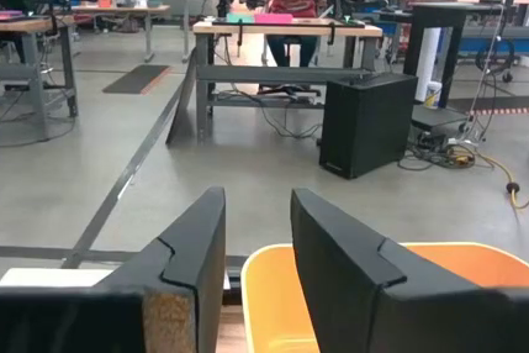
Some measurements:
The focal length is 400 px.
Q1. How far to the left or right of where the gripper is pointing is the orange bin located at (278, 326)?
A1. 32 mm right

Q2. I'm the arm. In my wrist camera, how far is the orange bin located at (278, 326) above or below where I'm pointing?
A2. 189 mm down

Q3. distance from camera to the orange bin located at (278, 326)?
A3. About 307 mm

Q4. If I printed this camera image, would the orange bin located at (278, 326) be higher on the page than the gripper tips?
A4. No

